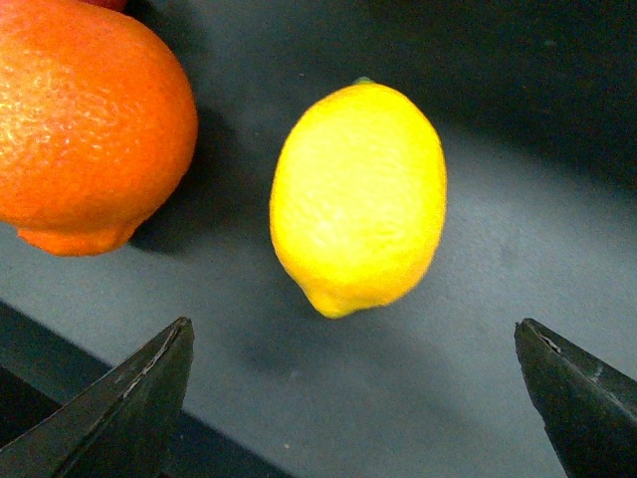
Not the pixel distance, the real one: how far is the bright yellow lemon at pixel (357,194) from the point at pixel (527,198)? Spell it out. nine centimetres
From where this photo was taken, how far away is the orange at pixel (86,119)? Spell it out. eleven centimetres
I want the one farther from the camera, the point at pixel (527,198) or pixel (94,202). the point at pixel (527,198)
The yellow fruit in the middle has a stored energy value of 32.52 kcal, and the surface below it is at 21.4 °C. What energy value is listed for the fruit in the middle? Its listed energy value is 32.52 kcal.
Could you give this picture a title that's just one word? Lemon
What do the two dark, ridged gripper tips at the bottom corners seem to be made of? They seem to be made of black plastic or rubber.
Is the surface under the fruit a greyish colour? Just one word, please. Yes
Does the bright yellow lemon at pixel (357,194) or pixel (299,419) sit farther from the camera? pixel (299,419)
